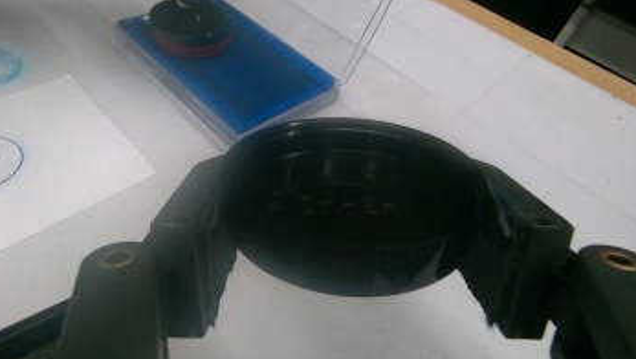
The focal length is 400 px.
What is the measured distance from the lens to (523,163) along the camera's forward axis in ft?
0.89

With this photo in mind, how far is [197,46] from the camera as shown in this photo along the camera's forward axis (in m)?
0.25

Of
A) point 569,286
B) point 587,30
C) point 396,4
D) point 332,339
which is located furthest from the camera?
point 587,30

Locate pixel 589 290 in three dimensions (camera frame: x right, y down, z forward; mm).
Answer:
(42, 17, 62)

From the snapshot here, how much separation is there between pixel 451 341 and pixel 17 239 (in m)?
0.20

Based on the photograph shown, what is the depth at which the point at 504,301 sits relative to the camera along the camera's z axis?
7.7 centimetres

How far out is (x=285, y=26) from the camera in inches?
13.06

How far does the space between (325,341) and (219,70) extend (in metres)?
0.17

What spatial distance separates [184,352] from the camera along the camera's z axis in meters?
0.15

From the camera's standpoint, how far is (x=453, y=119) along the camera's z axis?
290 mm

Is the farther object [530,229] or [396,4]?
[396,4]

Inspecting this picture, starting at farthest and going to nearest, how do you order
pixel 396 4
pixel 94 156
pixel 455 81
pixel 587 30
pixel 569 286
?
pixel 587 30, pixel 396 4, pixel 455 81, pixel 94 156, pixel 569 286

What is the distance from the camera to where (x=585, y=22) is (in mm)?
1426

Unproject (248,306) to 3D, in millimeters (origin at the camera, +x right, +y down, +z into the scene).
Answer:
(-30, 55, 172)

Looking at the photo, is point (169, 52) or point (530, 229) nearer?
point (530, 229)

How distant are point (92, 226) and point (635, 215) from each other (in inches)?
12.48

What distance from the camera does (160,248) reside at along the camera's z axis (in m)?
0.07

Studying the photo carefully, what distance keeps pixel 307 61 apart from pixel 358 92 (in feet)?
0.14

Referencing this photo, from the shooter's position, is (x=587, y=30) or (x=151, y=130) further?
(x=587, y=30)

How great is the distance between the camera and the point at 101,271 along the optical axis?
0.06 meters

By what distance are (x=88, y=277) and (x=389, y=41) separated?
33.3 centimetres

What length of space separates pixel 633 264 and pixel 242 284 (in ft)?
0.47

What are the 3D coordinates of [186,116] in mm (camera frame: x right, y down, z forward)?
(-81, -39, 241)
